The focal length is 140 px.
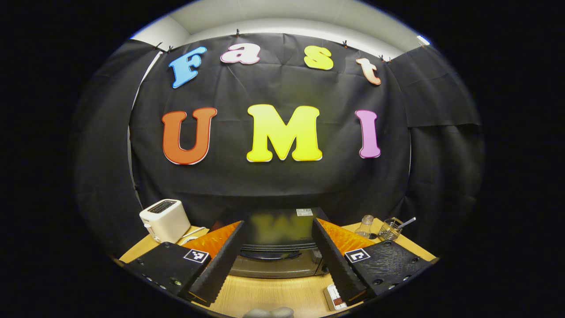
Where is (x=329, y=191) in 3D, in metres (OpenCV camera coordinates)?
(0.229, 0.162, 0.628)

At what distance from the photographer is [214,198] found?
0.544m

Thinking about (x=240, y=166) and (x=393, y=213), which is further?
(x=393, y=213)

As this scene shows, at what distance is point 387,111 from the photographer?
24.50 inches

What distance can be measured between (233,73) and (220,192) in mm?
655

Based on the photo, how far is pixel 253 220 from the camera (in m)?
0.337

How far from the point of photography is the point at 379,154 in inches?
25.25

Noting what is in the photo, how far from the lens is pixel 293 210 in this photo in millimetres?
395

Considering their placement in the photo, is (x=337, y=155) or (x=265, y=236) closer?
(x=265, y=236)

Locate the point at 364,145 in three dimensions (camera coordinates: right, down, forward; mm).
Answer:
(431, -93, 632)

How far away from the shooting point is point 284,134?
602 millimetres

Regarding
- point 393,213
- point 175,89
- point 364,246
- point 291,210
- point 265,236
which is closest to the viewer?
point 364,246

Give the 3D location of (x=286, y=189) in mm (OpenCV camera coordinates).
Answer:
(22, 137, 601)

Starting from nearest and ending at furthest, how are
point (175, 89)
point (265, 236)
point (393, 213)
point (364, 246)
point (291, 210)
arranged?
point (364, 246) → point (265, 236) → point (291, 210) → point (175, 89) → point (393, 213)

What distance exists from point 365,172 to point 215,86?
2.967 ft

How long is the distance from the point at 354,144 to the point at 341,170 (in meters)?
0.170

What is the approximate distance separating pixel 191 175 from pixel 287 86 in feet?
2.109

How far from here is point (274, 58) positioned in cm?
56.1

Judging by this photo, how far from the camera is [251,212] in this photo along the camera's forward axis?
15.35 inches

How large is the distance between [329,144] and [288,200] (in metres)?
0.348

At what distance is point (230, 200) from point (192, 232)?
246mm

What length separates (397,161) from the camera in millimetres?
652

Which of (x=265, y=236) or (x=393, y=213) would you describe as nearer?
(x=265, y=236)
